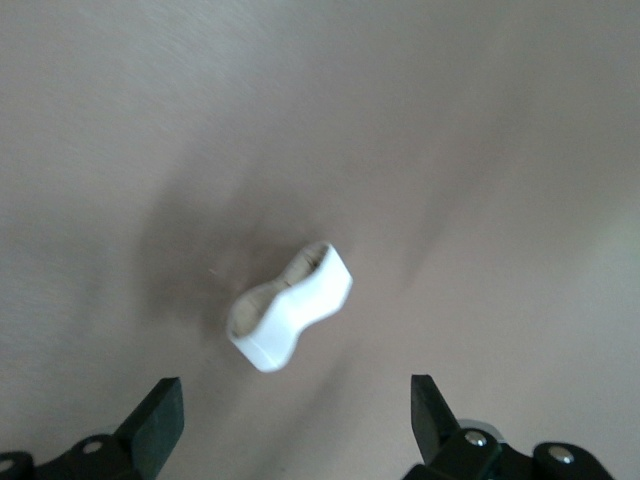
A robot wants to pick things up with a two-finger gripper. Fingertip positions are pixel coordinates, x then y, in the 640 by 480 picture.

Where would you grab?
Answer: [[260, 261], [316, 336]]

